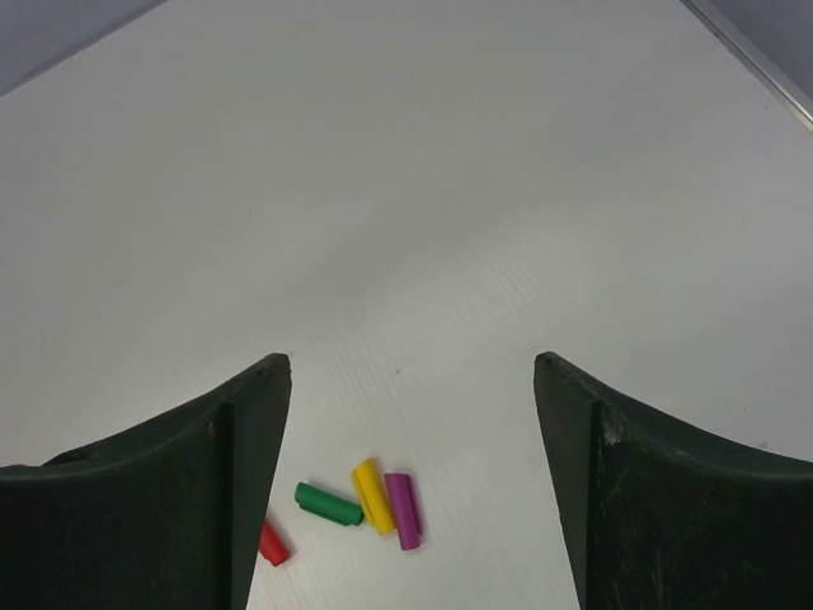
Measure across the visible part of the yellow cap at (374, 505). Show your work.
Real span ~ 4.0 cm
Edges: (361, 464), (384, 534)
Apparent span = sqrt((384 - 361)**2 + (534 - 464)**2) = 74 px
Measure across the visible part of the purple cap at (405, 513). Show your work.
Real span ~ 4.0 cm
Edges: (397, 473), (412, 548)
Apparent span = sqrt((412 - 397)**2 + (548 - 473)**2) = 76 px
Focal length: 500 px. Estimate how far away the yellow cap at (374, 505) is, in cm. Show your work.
Depth = focal length * real span / apparent span = 500 * 4.0 / 74 = 27.0 cm
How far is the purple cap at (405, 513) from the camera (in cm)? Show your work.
Depth = focal length * real span / apparent span = 500 * 4.0 / 76 = 26.3 cm
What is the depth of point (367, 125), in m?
0.364
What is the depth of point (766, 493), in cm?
5.1
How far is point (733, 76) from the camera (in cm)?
32.2
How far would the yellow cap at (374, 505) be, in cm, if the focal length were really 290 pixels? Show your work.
Depth = focal length * real span / apparent span = 290 * 4.0 / 74 = 15.7 cm
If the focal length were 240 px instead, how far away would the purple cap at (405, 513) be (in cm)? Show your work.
Depth = focal length * real span / apparent span = 240 * 4.0 / 76 = 12.6 cm
